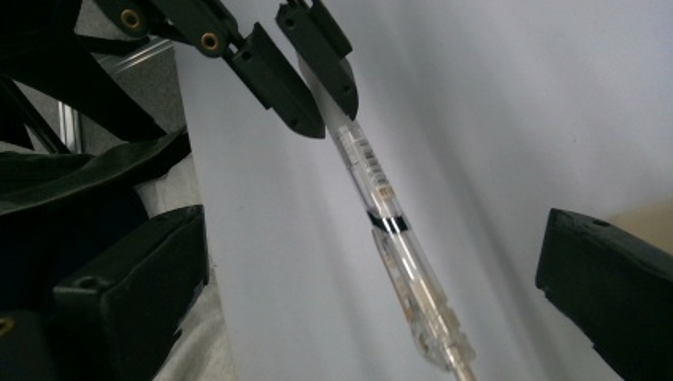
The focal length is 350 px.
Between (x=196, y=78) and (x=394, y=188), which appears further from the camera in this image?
(x=196, y=78)

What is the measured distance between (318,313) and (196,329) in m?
0.191

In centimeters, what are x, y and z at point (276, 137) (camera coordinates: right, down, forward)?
(-4.5, -4.1, 26.6)

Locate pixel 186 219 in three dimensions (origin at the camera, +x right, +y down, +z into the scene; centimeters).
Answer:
(-3.5, 0.7, 8.2)

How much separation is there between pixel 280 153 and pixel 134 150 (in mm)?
342

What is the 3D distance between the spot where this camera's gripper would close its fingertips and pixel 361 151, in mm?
22

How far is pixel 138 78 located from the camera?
1303 millimetres

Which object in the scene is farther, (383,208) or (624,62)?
(624,62)

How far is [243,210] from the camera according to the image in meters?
0.259

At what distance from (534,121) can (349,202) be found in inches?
5.07

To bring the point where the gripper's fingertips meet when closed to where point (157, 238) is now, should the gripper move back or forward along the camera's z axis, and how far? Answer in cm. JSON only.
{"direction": "back", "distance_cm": 4.1}

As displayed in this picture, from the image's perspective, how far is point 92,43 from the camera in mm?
1294

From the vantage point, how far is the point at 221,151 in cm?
27.8

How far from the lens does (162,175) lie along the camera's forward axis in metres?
0.444

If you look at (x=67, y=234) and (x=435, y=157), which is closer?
(x=435, y=157)

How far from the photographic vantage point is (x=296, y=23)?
0.330ft

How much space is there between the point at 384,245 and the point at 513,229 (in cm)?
12.7

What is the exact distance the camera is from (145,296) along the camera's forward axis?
6.3 centimetres

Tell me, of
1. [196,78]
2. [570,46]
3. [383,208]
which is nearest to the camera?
[383,208]

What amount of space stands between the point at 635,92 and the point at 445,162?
0.118 m

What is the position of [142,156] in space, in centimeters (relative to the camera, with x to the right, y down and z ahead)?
(-26.1, -4.6, 46.3)

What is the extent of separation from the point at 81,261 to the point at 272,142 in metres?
0.249

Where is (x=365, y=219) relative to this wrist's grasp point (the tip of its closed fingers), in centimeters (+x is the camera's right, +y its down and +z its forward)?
(1.1, 1.3, 12.0)

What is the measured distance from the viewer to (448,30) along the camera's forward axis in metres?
0.249

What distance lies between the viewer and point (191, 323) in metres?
0.351

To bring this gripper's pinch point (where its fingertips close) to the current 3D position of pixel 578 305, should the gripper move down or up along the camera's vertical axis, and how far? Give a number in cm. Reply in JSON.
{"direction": "down", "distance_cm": 2.0}

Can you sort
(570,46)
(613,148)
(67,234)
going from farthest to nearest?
(67,234), (570,46), (613,148)
